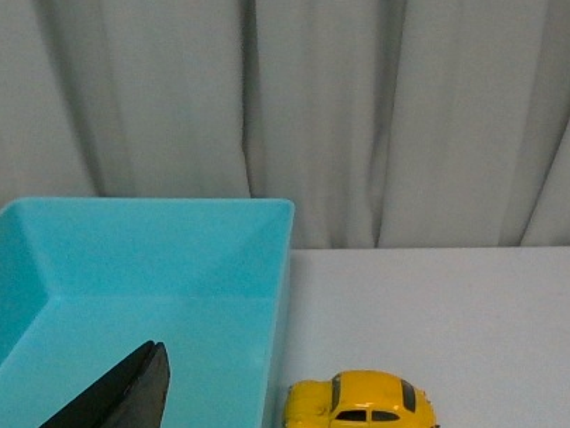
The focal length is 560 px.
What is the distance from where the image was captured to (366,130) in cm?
51.5

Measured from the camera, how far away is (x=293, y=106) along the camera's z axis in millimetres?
498

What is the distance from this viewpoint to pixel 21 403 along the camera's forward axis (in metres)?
0.432

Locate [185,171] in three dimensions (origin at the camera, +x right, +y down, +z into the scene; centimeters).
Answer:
(-9.3, -4.0, 53.9)

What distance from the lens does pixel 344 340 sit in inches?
18.74

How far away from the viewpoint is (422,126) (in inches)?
19.65

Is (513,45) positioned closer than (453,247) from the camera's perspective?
Yes

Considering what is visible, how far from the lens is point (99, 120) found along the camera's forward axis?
52.9 centimetres

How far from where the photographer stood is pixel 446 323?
1.597 feet

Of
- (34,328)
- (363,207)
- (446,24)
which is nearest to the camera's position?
(446,24)

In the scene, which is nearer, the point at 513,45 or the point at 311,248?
the point at 513,45

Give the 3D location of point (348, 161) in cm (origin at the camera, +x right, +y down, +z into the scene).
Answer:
(6.1, -5.0, 53.8)

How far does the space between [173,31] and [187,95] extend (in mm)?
54

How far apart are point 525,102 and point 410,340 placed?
0.761ft

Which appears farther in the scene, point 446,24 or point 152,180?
point 152,180

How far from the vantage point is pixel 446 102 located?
0.484m

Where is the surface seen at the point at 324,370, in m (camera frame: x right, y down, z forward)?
(0.032, 0.126, 0.449)

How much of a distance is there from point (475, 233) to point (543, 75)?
0.174 m

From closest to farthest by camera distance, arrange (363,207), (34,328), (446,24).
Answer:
(446,24) < (34,328) < (363,207)

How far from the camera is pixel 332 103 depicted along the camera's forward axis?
1.650 feet

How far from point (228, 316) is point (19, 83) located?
264 millimetres

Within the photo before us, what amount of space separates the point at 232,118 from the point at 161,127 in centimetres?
6.6

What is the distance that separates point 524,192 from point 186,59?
1.132 ft
